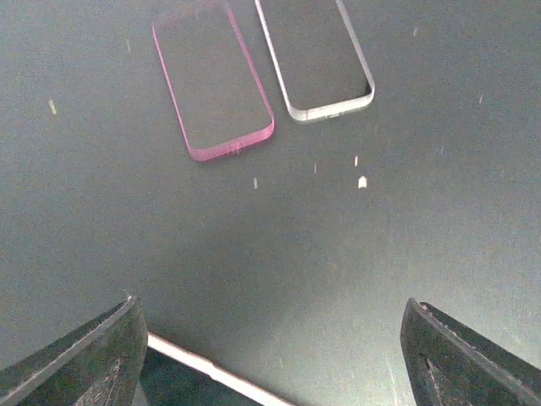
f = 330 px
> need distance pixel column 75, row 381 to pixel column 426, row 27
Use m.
0.342m.
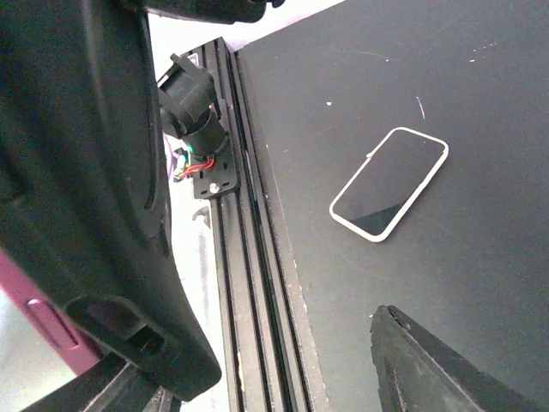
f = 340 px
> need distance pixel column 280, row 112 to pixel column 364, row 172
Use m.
0.186m.
